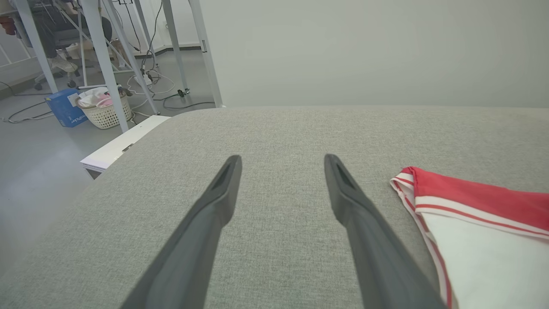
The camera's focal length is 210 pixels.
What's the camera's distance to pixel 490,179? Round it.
23 cm
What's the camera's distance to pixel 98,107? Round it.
114 cm
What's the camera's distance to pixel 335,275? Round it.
17 cm
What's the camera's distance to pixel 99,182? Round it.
31 cm
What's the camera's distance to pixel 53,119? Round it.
156 cm
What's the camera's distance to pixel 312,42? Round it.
57 cm
